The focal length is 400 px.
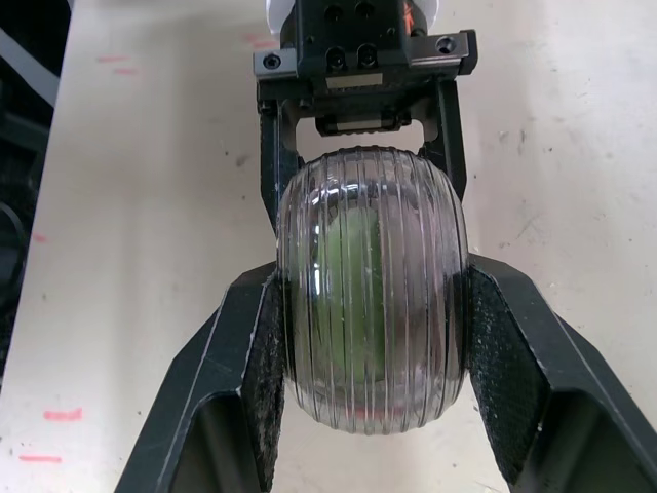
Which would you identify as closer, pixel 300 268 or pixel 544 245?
pixel 300 268

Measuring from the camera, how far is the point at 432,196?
88 mm

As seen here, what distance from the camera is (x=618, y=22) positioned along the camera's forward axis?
8.12 inches

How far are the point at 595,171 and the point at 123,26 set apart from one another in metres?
0.284

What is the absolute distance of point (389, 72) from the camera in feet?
0.415

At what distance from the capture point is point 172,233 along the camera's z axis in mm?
211

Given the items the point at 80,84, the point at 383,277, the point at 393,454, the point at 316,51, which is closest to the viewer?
the point at 383,277

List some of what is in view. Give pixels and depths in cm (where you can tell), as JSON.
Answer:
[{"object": "clear ribbed lid", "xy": [373, 298]}, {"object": "green soap", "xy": [353, 288], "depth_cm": 8.1}]

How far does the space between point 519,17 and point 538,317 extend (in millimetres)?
210

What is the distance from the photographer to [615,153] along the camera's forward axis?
0.191m

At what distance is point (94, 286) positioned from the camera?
0.211 meters

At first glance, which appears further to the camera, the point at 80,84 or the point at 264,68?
the point at 80,84

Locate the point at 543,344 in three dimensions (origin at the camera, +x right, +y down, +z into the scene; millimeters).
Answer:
(34, 15, 63)

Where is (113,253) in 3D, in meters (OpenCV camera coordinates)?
(-0.117, 0.003, 0.214)

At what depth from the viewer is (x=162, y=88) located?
234 mm

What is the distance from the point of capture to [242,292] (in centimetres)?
7.8

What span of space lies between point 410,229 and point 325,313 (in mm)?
25
